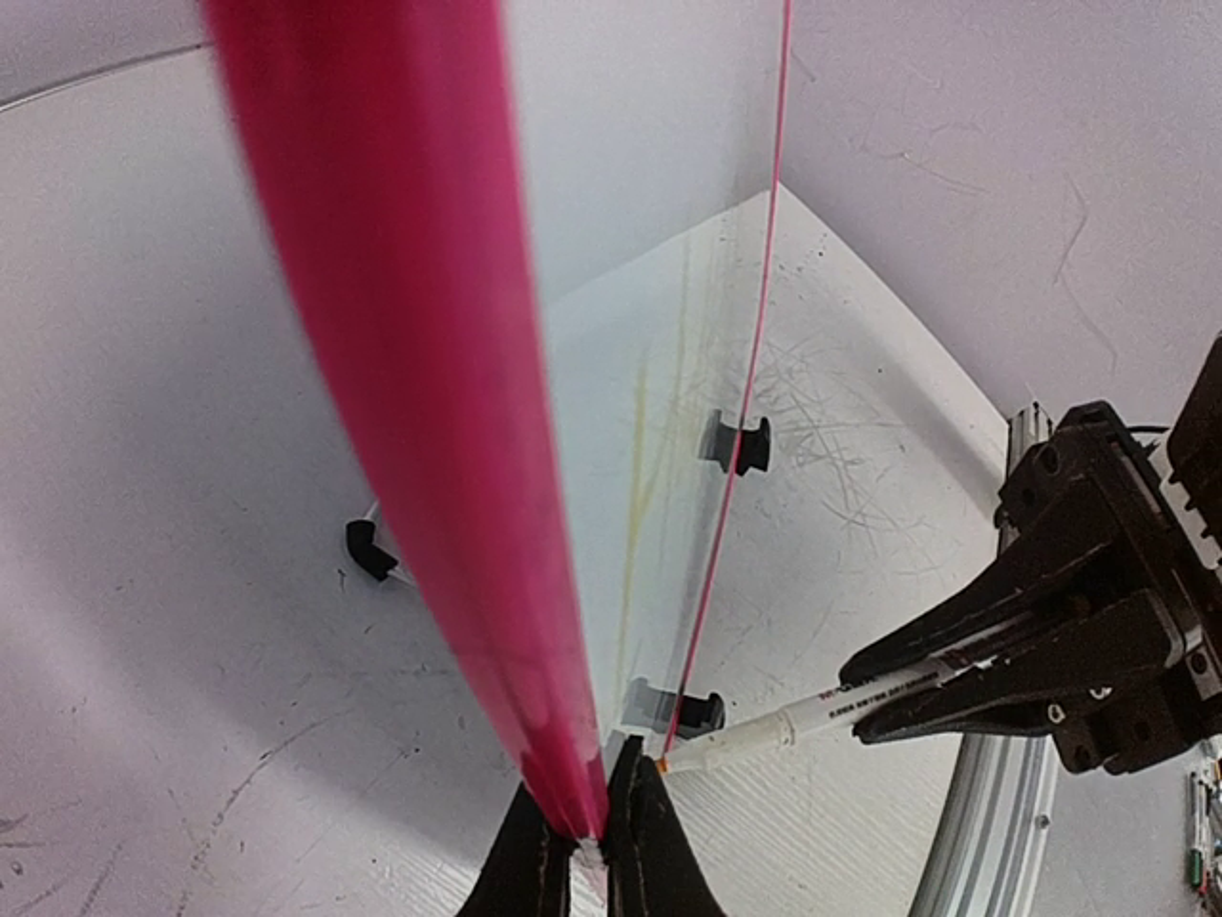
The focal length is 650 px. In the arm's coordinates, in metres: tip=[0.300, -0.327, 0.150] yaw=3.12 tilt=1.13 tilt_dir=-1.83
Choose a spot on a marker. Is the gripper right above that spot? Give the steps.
Marker: at (842, 705)
Spot straight below the gripper: (407, 812)
Gap right in the image ≈ 0.070 m
Gap up in the image ≈ 0.019 m
Image right, in the arm's axes = (cos(yaw), sin(yaw)) = (cos(3.12), sin(3.12)) = (-1.000, 0.022)
Image up, in the arm's axes = (-sin(yaw), cos(yaw)) = (-0.022, -1.000)
Move = gap right × image right + gap up × image up = 0.070 × (-1.000, 0.022) + 0.019 × (-0.022, -1.000) = (-0.070, -0.017) m
New position = tip + move = (0.300, -0.327) + (-0.070, -0.017) = (0.230, -0.344) m
Length of the move = √((-0.070)² + (-0.017)²) = 0.072 m
Lined up (within 0.02 m)? 0.072 ≥ 0.02, so no
